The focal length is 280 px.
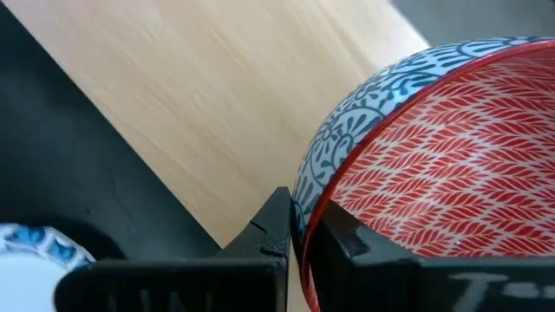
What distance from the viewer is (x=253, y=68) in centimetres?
17.5

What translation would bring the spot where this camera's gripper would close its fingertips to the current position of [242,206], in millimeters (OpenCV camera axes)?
(-29, 10, 48)

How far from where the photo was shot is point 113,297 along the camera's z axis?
36 millimetres

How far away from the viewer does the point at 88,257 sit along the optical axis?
227 mm

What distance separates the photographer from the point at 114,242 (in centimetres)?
27.1

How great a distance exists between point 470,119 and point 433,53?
0.052 meters

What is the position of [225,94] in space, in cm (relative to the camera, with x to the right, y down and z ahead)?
(-3.0, -3.6, 16.7)

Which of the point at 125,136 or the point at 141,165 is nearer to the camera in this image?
the point at 125,136

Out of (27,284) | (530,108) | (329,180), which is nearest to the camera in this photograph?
(329,180)

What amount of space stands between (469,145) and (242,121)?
115 millimetres

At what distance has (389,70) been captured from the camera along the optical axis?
0.091 m

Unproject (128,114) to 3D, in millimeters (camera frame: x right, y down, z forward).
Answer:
(-81, -22, 154)

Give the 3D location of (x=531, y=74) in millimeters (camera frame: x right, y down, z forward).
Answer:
(96, -30, 105)

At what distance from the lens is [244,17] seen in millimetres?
181

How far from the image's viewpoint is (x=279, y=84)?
176mm

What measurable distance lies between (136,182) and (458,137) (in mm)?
278

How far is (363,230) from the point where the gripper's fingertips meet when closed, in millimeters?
40

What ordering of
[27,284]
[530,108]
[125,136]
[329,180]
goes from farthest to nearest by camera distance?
[27,284] → [125,136] → [530,108] → [329,180]

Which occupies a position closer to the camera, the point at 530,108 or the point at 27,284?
the point at 530,108

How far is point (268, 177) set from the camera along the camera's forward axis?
16.3cm

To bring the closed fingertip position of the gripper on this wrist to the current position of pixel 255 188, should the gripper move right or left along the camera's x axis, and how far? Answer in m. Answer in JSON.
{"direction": "left", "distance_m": 0.022}

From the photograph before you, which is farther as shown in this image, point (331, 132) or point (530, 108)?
point (530, 108)

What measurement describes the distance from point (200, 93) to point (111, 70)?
0.050 metres

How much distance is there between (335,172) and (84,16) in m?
0.172

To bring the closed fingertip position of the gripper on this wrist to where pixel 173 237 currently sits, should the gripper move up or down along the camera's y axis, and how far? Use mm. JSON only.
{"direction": "down", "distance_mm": 65}

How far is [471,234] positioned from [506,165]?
0.037 metres

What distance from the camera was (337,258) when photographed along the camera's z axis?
6.5 cm
